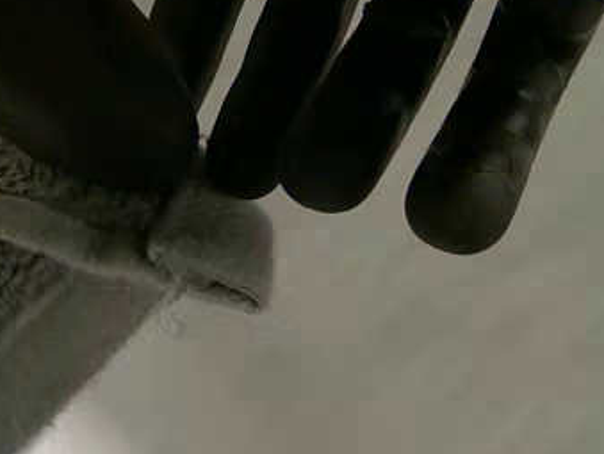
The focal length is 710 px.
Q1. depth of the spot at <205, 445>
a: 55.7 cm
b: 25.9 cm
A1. a: 55.7 cm

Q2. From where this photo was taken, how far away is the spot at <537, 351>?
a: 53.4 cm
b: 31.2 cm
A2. a: 53.4 cm

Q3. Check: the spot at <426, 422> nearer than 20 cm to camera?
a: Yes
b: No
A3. b: No

